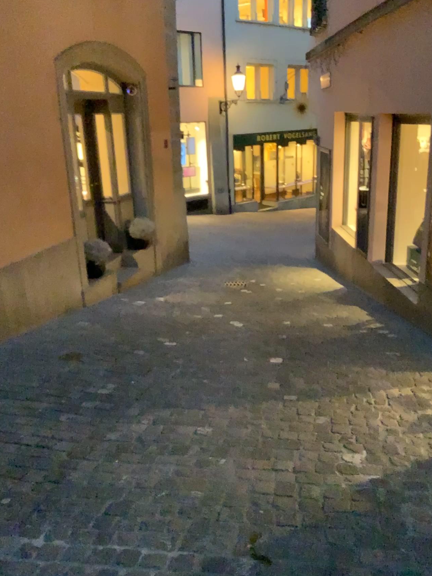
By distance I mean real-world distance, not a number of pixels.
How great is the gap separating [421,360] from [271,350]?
1172mm

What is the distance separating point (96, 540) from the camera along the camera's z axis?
6.99 ft

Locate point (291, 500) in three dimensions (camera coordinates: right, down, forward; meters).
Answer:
(0.32, 0.91, 2.34)

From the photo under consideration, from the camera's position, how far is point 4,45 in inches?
182

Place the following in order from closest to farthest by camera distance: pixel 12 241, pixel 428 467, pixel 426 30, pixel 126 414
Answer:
1. pixel 428 467
2. pixel 126 414
3. pixel 426 30
4. pixel 12 241

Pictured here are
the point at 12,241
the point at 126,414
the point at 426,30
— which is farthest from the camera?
the point at 12,241

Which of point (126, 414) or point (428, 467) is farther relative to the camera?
point (126, 414)

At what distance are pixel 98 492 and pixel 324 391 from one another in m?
1.69

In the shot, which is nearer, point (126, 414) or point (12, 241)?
point (126, 414)

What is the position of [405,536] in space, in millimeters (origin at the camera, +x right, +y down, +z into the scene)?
(724, 945, 2079)

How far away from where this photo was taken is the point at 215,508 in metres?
2.31

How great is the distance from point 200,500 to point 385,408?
141 cm

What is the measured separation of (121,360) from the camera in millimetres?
4316

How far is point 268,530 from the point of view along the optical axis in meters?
2.14

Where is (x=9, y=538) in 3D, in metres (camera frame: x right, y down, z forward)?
(-0.81, 0.99, 2.18)

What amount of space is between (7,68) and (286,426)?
12.6 ft

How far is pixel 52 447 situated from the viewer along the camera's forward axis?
2917 mm

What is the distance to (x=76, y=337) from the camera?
4962 mm

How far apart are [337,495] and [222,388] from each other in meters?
1.44

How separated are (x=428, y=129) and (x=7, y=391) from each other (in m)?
3.87

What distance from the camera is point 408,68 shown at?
4.75 metres

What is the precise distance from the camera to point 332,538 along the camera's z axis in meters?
2.08

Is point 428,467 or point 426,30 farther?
point 426,30
